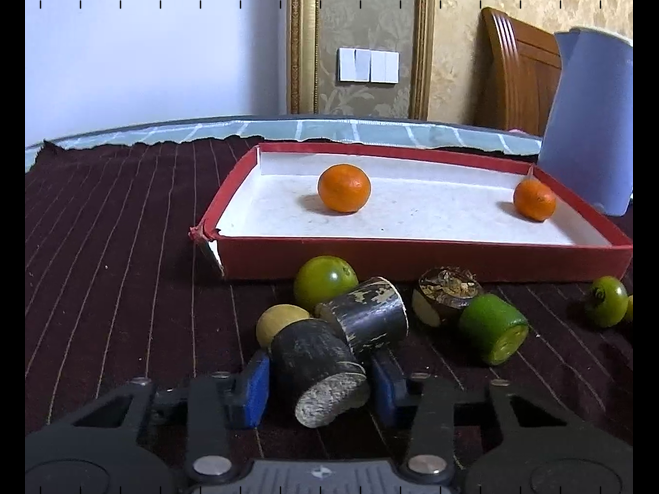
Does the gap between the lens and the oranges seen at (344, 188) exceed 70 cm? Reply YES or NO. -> NO
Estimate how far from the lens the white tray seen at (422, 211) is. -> 31.4 cm
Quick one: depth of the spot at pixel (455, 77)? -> 104.0 cm
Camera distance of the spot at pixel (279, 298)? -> 21.0 cm
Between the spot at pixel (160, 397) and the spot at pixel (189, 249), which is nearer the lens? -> The spot at pixel (160, 397)
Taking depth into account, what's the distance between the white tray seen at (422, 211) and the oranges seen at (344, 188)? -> 7.5 cm
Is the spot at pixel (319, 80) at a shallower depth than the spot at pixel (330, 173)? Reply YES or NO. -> NO
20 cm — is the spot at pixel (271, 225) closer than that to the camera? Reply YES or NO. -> NO
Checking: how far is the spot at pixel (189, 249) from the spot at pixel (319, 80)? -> 75.5 cm
